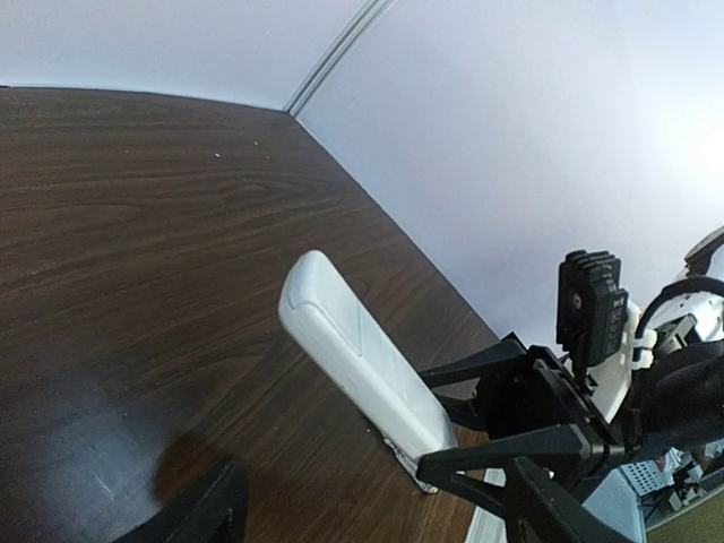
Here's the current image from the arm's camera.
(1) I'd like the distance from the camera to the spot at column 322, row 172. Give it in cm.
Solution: ~67 cm
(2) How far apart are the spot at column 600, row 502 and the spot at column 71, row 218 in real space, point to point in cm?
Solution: ~88 cm
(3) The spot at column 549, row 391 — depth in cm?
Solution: ~19 cm
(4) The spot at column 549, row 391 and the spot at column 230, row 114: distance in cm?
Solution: ~63 cm
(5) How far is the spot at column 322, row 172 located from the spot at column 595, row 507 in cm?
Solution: ~79 cm
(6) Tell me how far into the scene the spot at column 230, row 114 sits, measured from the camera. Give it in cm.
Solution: ~58 cm
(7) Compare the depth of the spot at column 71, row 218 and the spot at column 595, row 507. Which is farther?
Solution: the spot at column 595, row 507
